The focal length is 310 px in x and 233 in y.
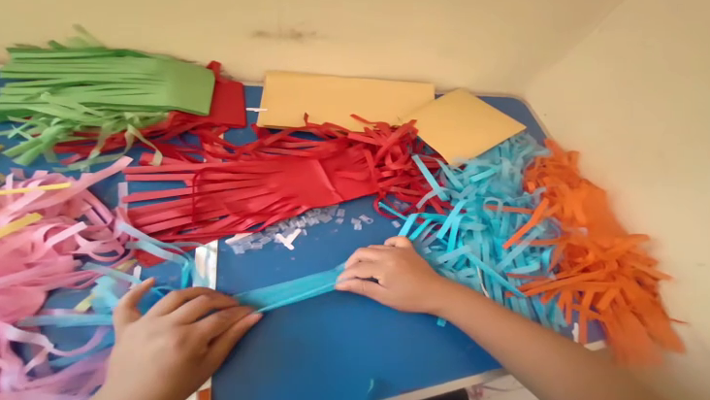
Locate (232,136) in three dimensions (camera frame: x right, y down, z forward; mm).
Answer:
(-177, -126, 472)

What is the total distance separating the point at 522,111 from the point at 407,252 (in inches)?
21.17

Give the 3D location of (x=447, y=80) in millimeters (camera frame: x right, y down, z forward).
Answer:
(182, -310, 569)

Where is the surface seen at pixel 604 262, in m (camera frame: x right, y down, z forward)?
(0.341, 0.114, 0.385)

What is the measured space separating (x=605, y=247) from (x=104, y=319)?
587mm

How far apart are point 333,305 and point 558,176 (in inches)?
17.57

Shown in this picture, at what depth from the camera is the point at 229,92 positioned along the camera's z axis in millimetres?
491

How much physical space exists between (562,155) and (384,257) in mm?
441

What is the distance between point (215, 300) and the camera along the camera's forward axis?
312mm

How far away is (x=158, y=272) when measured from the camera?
357 millimetres

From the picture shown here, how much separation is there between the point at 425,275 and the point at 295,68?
470 millimetres

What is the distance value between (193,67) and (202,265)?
1.223 feet

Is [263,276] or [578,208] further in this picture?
[578,208]

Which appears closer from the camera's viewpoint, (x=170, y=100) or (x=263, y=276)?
(x=263, y=276)

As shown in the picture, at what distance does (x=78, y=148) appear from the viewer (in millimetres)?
403

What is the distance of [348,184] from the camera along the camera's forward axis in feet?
1.430

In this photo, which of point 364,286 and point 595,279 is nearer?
point 364,286

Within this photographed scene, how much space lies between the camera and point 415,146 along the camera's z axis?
0.478 m

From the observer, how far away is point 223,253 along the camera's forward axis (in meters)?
0.374

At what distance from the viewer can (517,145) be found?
50.3 centimetres

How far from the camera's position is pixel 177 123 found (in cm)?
42.3
